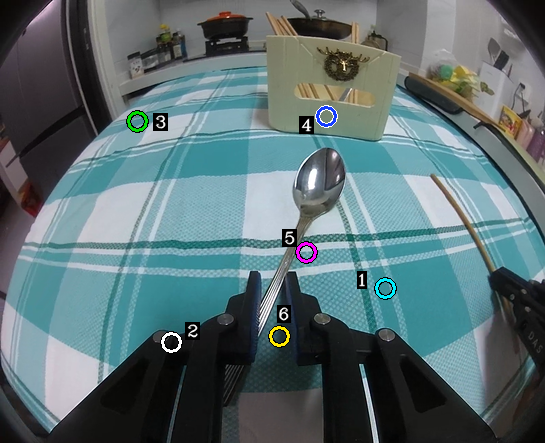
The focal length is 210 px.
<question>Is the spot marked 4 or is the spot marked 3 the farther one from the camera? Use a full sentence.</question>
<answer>As for the spot marked 4 and the spot marked 3, the farther away is the spot marked 3.</answer>
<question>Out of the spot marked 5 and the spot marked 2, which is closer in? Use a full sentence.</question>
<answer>In this photo, of the spot marked 5 and the spot marked 2, the one closer to the camera is the spot marked 2.</answer>
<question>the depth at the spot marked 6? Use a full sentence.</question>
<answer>Measured from the camera, the spot marked 6 is 103 mm away.</answer>
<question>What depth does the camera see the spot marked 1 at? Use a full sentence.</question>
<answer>From the lens, the spot marked 1 is about 117 mm away.</answer>
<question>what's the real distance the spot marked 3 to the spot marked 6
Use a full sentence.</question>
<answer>The distance from the spot marked 3 to the spot marked 6 is 427 mm.</answer>
